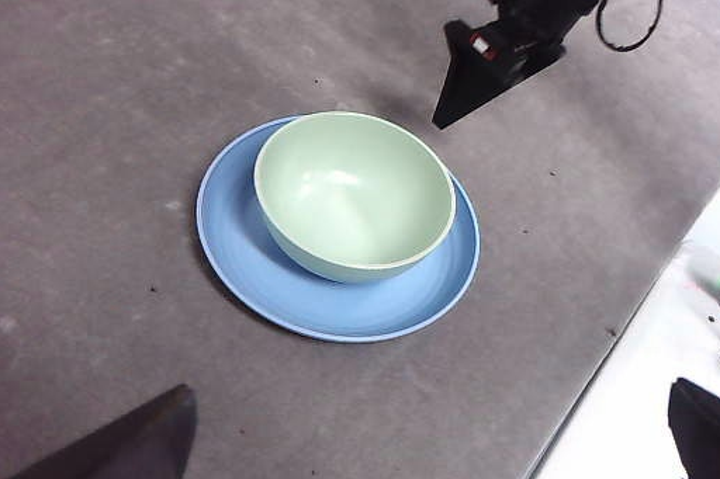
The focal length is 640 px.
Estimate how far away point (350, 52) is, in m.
0.60
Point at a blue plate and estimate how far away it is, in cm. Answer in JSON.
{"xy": [317, 308], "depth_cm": 42.7}
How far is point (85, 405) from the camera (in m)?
0.36
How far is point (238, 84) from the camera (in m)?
0.54
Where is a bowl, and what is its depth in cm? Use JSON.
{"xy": [357, 197], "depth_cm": 48.7}
